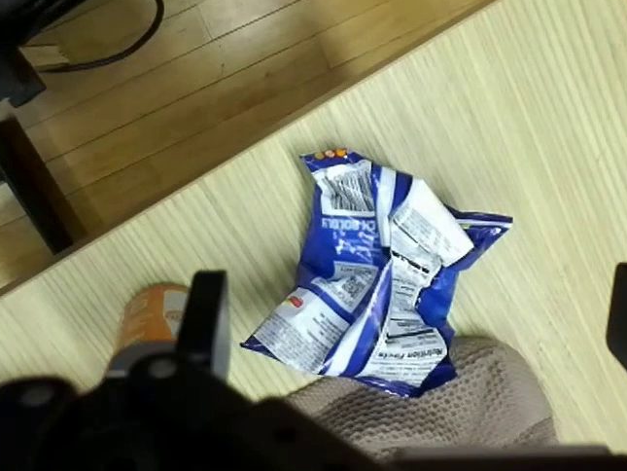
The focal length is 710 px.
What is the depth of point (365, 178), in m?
0.391
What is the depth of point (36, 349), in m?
0.421
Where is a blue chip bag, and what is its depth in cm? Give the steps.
Pixel: (360, 328)
Edge pixels: (339, 375), (412, 177)
Size in pixels = sqrt((412 - 339)^2 + (375 - 177)^2) = 211 px
Real size: about 11.4 cm
Depth = focal length * real size / size in pixels = 710 * 11.4 / 211 = 38.4 cm
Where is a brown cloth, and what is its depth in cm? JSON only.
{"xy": [485, 411], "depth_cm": 45.1}
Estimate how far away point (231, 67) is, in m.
1.111
